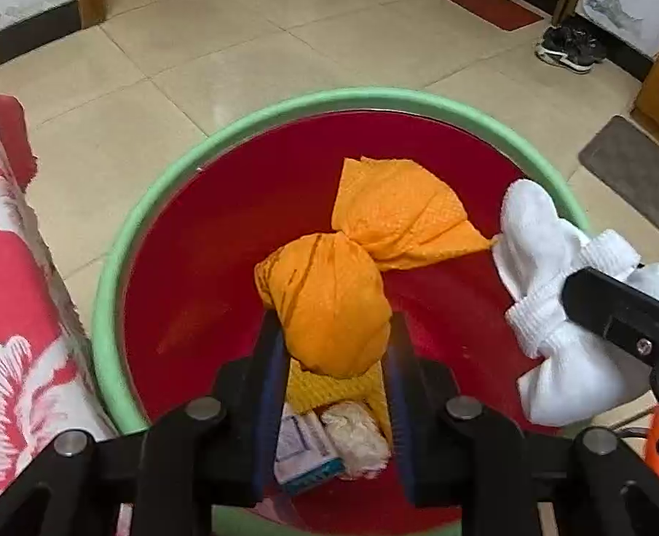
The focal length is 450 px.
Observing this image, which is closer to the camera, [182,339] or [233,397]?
[233,397]

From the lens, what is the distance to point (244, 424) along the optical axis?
8.1 cm

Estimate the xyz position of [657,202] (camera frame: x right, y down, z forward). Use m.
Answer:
(0.989, -0.163, 1.075)

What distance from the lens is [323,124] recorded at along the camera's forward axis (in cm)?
25.7

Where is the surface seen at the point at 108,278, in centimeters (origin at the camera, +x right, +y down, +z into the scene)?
(-9.8, 0.7, 18.3)

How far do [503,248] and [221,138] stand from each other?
16.1 cm

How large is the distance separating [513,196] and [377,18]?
160.3 centimetres

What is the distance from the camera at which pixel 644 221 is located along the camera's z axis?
1.021m

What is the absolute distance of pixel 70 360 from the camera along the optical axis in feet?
0.459

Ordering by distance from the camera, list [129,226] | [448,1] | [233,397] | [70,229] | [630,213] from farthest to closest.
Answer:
1. [448,1]
2. [630,213]
3. [70,229]
4. [129,226]
5. [233,397]

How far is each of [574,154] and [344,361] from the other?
1309mm

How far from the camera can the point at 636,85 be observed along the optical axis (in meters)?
1.547

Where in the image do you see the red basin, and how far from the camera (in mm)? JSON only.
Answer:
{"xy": [200, 267], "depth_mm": 264}

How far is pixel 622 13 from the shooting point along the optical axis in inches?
57.91

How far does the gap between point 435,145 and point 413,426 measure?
0.701ft

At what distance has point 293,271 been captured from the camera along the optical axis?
0.114 meters

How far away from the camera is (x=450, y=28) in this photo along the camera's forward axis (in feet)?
4.983

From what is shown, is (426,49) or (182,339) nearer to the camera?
(182,339)
